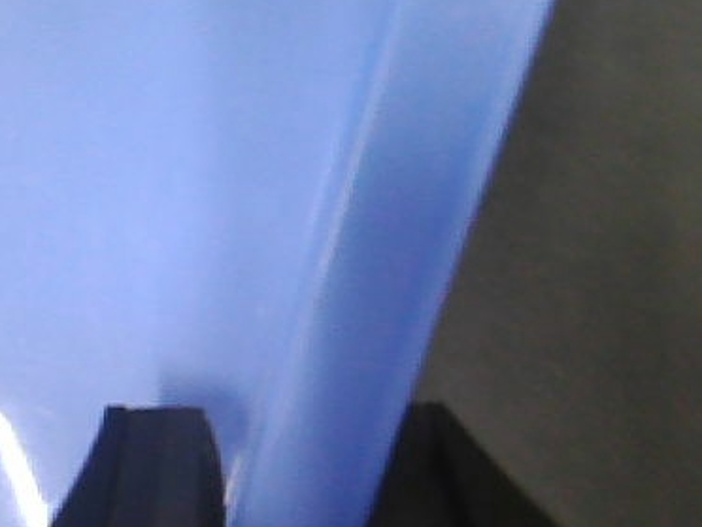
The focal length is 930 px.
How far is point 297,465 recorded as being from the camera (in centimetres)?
9.6

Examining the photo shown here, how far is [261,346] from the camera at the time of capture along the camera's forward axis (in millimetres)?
136

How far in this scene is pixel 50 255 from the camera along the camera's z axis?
145 millimetres

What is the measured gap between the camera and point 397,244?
3.88 inches

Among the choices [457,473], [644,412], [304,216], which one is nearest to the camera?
[457,473]

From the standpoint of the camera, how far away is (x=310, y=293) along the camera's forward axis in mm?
129

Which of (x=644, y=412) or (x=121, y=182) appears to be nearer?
(x=121, y=182)

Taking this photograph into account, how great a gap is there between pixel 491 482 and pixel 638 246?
0.240 metres

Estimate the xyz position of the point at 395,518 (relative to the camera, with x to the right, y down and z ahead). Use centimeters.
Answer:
(0.4, 2.3, 8.8)

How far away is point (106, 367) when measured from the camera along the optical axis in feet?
0.478

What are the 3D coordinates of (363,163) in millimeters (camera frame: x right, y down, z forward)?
(1, -11, 100)

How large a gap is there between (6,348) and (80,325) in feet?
0.047

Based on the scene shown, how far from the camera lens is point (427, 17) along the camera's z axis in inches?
3.83

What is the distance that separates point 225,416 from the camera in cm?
14.0

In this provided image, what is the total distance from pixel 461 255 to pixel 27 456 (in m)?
0.181

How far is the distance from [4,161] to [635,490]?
0.238 m

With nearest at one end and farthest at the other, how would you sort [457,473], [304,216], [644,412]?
[457,473] < [304,216] < [644,412]

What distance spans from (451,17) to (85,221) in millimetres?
73

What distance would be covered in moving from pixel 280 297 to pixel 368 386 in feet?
0.127

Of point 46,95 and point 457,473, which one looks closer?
point 457,473

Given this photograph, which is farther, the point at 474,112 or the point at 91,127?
the point at 91,127

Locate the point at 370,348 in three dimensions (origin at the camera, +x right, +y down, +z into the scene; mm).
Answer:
(2, 9, 99)

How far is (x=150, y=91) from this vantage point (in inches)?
5.37
